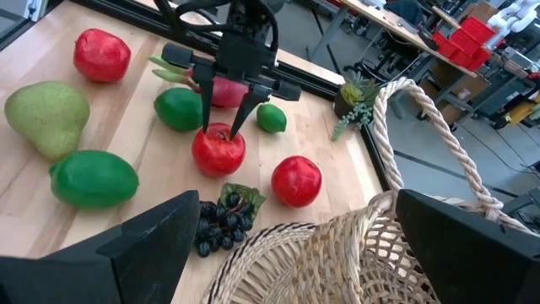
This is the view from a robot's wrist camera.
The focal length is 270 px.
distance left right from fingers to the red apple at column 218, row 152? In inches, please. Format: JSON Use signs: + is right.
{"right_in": -3.3}
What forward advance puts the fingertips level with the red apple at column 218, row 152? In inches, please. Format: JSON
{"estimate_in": 10.2}
